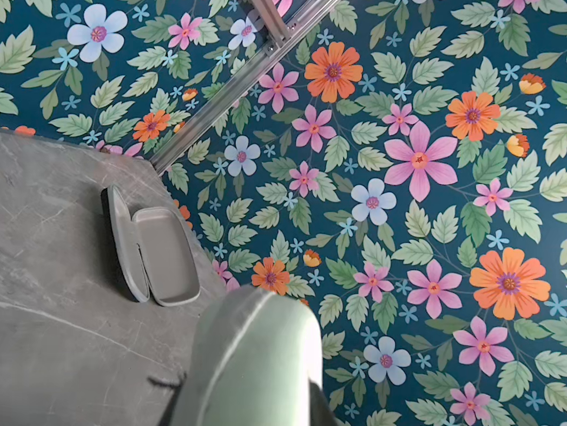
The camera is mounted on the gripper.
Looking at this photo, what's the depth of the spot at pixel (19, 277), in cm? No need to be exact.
Approximately 38 centimeters.
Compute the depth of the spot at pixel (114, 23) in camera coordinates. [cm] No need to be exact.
Somewhere near 49 centimeters.
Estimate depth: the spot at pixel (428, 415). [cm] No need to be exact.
About 75 centimeters from the camera.
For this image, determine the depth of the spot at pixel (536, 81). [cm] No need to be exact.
The depth is 70 centimeters.
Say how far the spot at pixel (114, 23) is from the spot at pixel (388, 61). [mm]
Straight line: 531 millimeters.
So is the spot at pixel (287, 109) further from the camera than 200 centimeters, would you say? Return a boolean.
False
